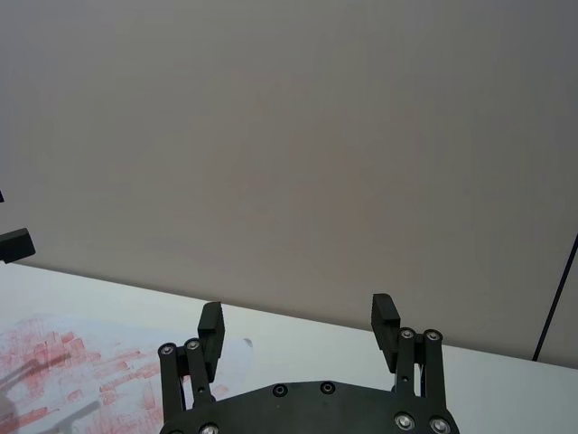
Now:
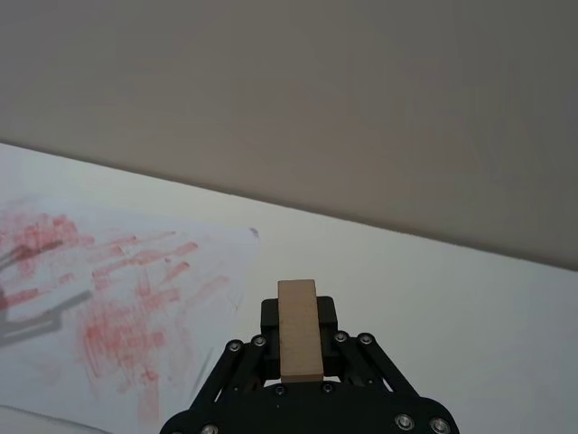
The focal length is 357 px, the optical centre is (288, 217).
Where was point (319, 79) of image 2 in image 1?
[300, 214]
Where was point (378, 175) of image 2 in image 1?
[352, 288]
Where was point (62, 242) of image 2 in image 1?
[69, 356]
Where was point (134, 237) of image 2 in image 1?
[138, 351]
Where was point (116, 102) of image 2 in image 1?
[126, 229]
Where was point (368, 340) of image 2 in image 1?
on the gripper
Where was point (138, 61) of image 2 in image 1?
[151, 198]
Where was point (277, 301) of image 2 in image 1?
on the gripper
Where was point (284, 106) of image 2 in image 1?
[272, 234]
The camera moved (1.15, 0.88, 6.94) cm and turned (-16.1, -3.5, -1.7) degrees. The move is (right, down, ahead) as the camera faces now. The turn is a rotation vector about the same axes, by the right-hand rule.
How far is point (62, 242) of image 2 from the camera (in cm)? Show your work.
In image 1: (69, 356)
Lens distortion: small
With the camera's turn undone = (69, 356) rotated by (16.1, 3.5, 1.7) degrees = (108, 241)
Parallax in x = 108 − 62 = 46 px
Pixels from centre = 108 − 288 = -180 px
Depth = (focal length × move right − pixels from centre × move ahead) ÷ parallax = (357 × 1.15 − (-180) × 6.94) ÷ 46 = (410.55 − (-1249.2)) ÷ 46 = 1659.75 ÷ 46 = 36.1 cm
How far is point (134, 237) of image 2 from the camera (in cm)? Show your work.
In image 1: (138, 351)
Lens distortion: small
With the camera's turn undone = (138, 351) rotated by (16.1, 3.5, 1.7) degrees = (169, 239)
Parallax in x = 169 − 134 = 35 px
Pixels from centre = 169 − 288 = -119 px
Depth = (focal length × move right − pixels from centre × move ahead) ÷ parallax = (357 × 1.15 − (-119) × 6.94) ÷ 35 = (410.55 − (-825.86)) ÷ 35 = 1236.41 ÷ 35 = 35.3 cm
